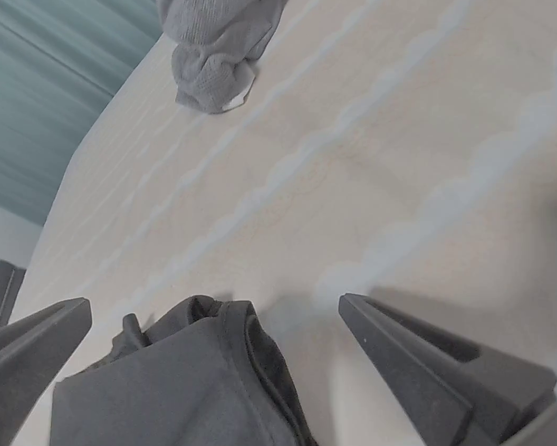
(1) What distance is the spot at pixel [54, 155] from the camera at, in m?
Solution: 1.441
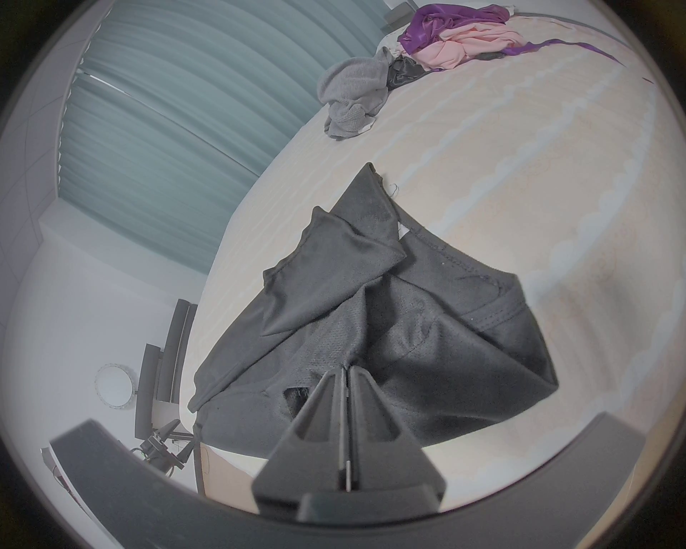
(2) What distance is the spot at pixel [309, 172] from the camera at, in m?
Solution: 0.374
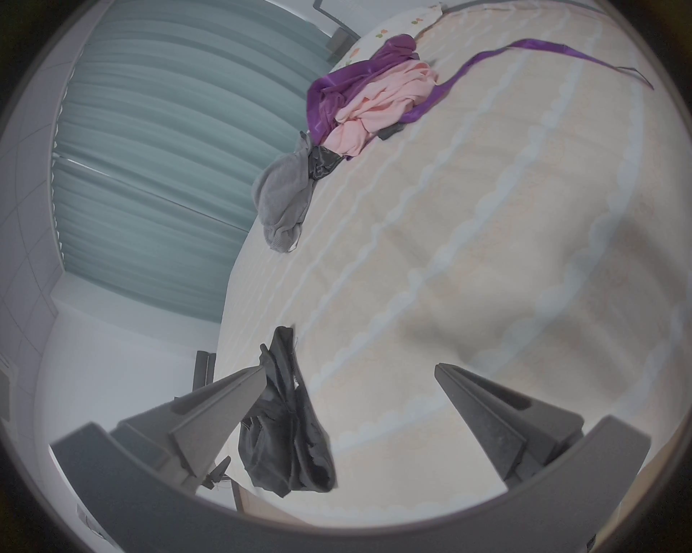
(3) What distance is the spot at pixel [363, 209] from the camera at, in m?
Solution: 0.233
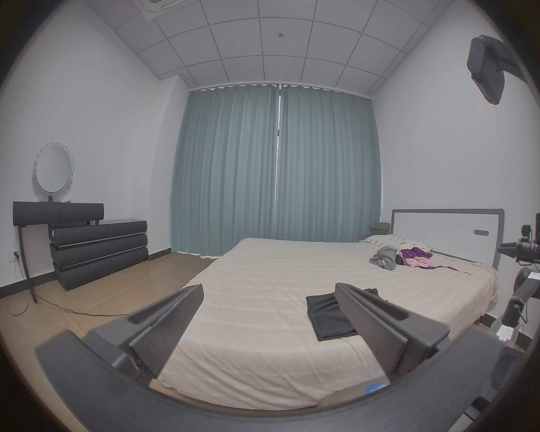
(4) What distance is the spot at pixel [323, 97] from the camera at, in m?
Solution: 1.926
